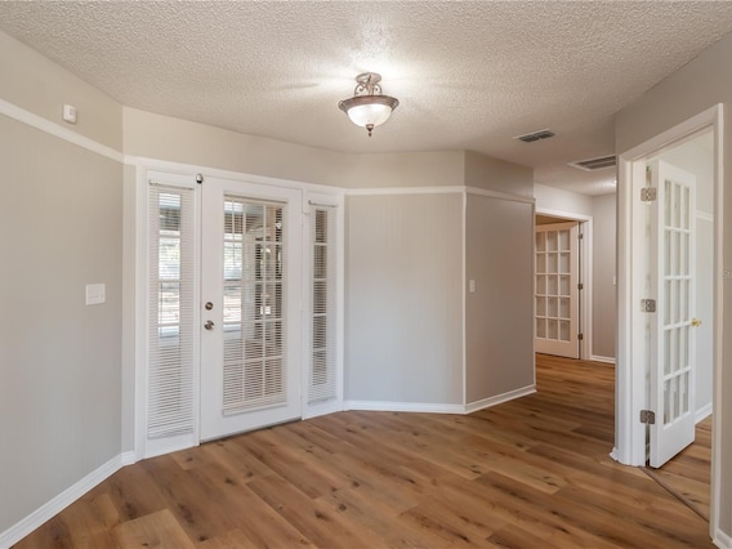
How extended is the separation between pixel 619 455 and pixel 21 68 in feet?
14.3

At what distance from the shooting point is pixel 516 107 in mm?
3044

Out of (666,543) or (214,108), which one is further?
(214,108)

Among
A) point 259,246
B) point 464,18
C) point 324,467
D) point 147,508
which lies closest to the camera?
point 464,18

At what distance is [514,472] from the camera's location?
2.86 meters

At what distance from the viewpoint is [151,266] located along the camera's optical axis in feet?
9.97

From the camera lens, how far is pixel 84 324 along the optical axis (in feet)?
8.42

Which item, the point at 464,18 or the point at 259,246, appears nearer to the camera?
the point at 464,18

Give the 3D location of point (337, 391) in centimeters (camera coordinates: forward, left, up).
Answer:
(410, 29, -114)

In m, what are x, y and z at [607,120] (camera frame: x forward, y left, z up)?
(3.28, -1.85, 1.18)

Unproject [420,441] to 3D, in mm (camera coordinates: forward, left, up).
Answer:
(3379, -435, -1335)

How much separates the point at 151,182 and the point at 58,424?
5.52 feet

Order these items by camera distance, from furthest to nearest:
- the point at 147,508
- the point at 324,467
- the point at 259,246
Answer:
the point at 259,246
the point at 324,467
the point at 147,508

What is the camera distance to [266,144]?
3635mm

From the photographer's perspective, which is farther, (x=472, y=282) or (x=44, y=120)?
(x=472, y=282)

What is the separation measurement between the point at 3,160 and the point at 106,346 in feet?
4.20

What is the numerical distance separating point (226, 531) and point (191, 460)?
38.5 inches

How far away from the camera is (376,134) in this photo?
142 inches

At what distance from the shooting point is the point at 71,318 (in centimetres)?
246

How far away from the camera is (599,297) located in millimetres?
6538

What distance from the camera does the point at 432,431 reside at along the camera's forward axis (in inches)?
142

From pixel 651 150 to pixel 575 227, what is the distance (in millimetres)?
4256

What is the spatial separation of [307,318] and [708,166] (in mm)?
3760
